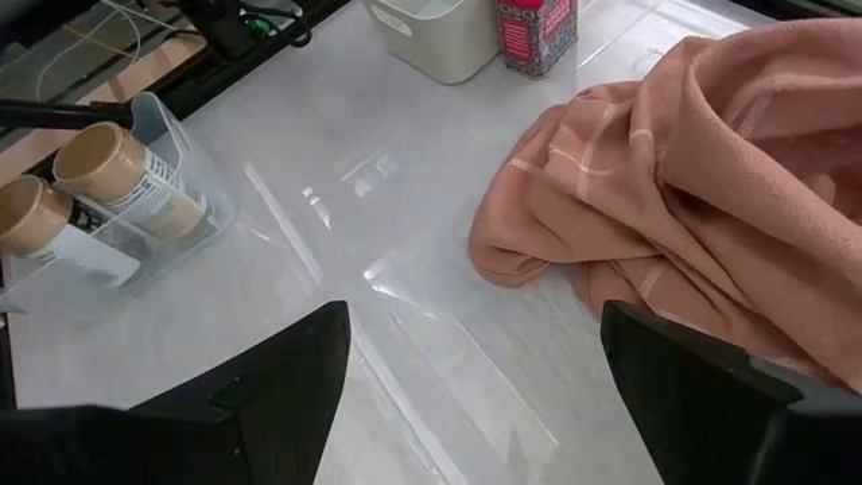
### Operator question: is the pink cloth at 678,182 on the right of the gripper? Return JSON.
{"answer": true}

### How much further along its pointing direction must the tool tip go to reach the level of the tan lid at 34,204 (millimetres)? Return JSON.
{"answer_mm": 206}

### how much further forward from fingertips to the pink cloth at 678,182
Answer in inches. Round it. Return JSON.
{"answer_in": 6}

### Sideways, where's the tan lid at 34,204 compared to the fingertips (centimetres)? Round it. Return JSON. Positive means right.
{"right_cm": -30}

